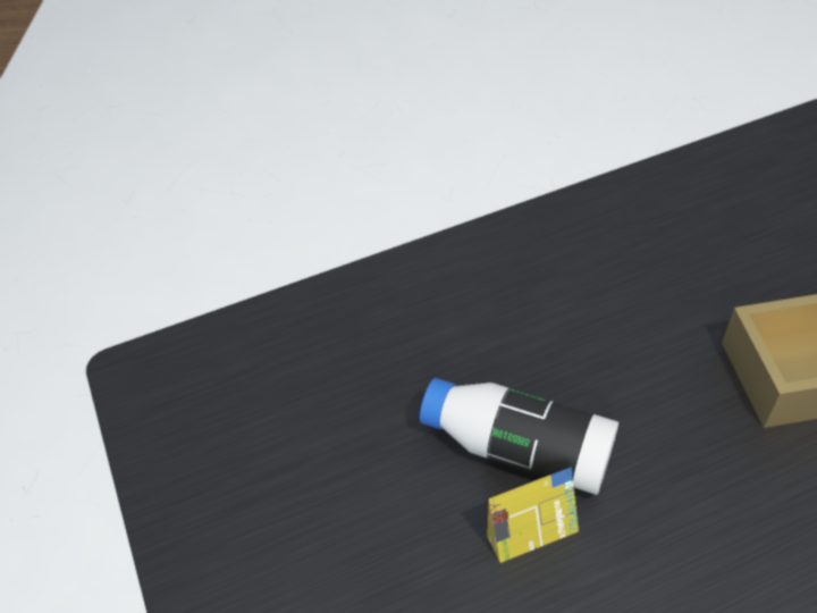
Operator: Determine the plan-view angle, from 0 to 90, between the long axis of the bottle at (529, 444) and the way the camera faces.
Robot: 64 degrees
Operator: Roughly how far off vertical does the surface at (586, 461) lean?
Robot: 44 degrees
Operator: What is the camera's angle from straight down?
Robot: 40 degrees
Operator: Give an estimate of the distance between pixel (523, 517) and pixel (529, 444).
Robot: 43 mm
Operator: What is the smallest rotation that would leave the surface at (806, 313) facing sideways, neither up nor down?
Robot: 0 degrees
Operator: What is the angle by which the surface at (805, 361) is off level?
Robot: 0 degrees
